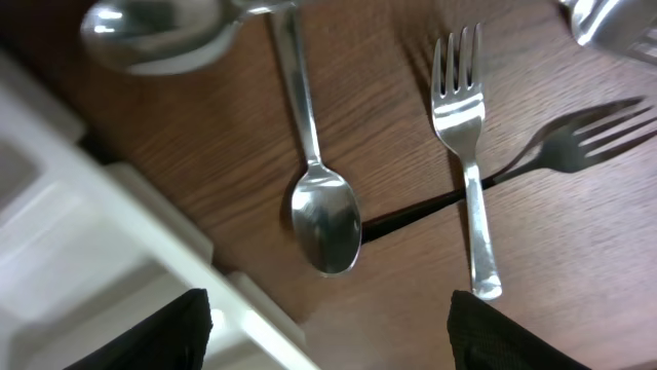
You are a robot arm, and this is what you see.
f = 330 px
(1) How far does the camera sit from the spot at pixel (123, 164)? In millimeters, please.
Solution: 196 millimeters
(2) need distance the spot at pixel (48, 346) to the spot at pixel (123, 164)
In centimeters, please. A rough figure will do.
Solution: 21 centimeters
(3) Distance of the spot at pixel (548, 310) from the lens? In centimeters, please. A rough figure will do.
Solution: 25 centimeters
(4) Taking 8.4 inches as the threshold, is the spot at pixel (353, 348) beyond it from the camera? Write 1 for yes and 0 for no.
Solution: 1
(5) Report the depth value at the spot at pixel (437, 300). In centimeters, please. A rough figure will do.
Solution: 25 centimeters
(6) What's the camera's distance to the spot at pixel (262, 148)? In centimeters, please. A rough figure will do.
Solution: 19 centimeters
